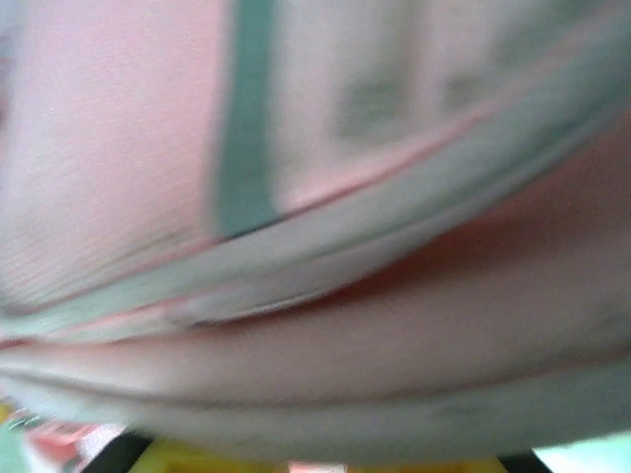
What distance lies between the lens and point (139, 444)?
60 millimetres
